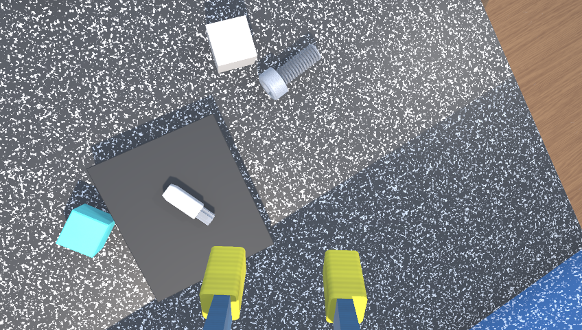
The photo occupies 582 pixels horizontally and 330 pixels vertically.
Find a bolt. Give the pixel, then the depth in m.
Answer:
(288, 71), 0.381 m

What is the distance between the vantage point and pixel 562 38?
1.182m

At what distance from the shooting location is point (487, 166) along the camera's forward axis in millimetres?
460

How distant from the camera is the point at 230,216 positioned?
0.378m

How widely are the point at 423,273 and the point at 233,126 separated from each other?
0.291m

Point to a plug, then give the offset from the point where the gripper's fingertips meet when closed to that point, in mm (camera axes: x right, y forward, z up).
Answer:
(187, 203), offset (-98, 236, -6)

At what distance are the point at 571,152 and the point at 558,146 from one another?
5.6 cm

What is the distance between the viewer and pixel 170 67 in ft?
1.253

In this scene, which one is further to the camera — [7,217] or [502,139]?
[502,139]

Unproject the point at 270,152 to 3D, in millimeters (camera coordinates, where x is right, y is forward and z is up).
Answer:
(-22, 408, 14)

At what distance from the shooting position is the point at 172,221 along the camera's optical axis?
14.45 inches

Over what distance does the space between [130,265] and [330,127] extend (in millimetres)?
262

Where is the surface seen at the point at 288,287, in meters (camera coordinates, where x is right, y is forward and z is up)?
(-0.003, 0.424, -0.140)

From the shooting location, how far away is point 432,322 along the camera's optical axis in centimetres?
46.2

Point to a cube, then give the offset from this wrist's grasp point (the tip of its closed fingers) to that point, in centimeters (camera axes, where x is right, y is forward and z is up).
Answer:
[86,230], offset (-19.0, 22.5, -3.0)

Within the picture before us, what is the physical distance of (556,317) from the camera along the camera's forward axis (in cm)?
42.4

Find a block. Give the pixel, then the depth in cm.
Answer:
[231,43], 35.3 cm

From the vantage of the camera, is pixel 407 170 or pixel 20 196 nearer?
pixel 20 196

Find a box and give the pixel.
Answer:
[165,226]

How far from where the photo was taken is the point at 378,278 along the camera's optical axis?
444 mm

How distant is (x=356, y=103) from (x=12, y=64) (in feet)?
1.154

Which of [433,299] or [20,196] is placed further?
[433,299]
